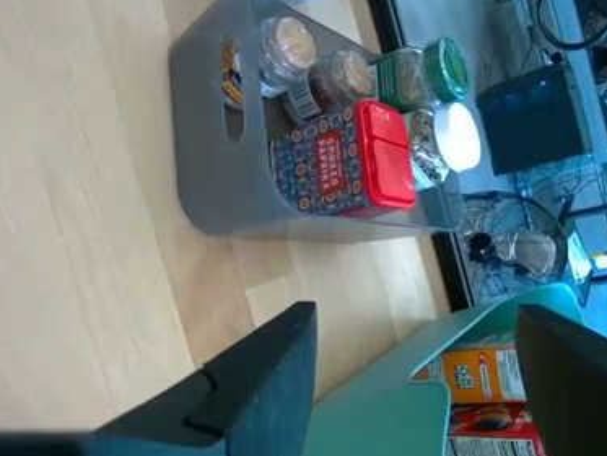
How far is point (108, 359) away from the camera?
0.26 metres

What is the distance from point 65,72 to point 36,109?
0.03 meters

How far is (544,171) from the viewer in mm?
2830

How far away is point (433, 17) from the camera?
255.1cm

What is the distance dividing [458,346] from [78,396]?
278 millimetres

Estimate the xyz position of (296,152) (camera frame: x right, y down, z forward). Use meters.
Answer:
(-0.003, -0.049, 0.351)

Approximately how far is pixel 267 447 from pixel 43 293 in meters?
0.21

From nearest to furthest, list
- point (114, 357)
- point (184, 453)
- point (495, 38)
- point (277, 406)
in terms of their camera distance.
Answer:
point (184, 453)
point (277, 406)
point (114, 357)
point (495, 38)

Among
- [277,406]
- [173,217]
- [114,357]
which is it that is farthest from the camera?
[173,217]

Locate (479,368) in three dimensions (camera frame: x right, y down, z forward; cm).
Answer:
(13.4, 10.8, 38.8)

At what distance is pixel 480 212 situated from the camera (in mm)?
1863

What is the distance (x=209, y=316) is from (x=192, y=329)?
0.043ft

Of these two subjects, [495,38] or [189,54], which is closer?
[189,54]

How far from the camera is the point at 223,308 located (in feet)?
1.04

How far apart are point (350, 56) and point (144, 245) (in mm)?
182

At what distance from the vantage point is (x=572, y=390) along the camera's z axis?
0.08m

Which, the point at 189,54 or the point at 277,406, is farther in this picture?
the point at 189,54

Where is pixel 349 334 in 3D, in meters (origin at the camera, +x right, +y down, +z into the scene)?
(0.035, 0.080, 0.393)

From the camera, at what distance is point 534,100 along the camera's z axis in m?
2.60

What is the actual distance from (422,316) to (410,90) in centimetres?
20.9

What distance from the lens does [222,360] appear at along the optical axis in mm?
79

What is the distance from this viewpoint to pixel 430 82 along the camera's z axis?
0.35m

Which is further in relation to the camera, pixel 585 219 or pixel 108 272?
pixel 585 219
